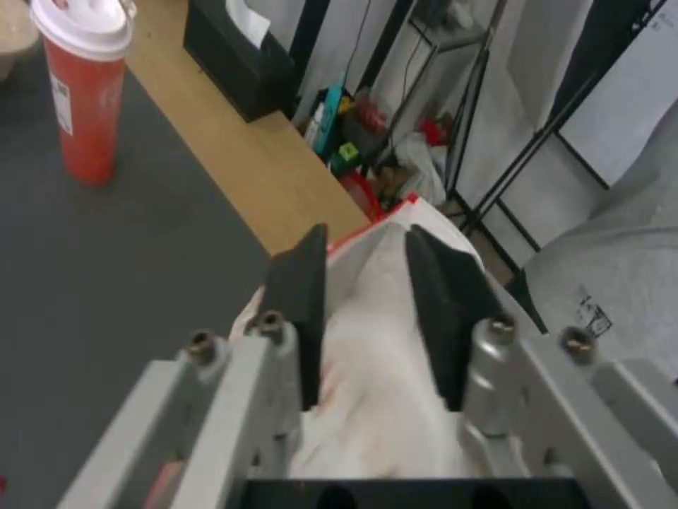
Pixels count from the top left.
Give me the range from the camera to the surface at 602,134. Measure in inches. Looks like 79.8 in.
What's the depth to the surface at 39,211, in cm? It's roughly 43.8 cm from the lens.
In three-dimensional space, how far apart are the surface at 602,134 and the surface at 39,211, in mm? It comes to 2563 mm.
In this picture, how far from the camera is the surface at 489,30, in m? The camera is 2.272 m from the surface at 489,30.
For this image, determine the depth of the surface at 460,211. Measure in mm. It's 2854 mm away.
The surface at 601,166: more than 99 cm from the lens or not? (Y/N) Y
